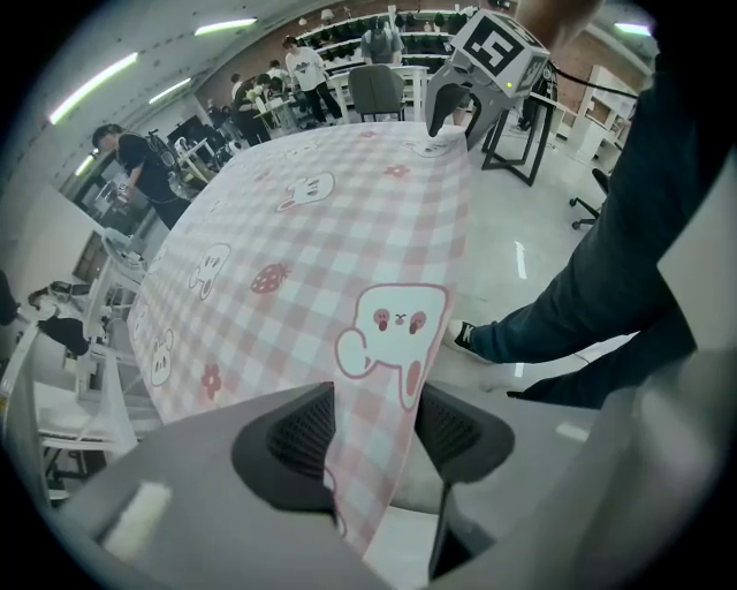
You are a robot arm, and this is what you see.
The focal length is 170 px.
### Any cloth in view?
Yes.

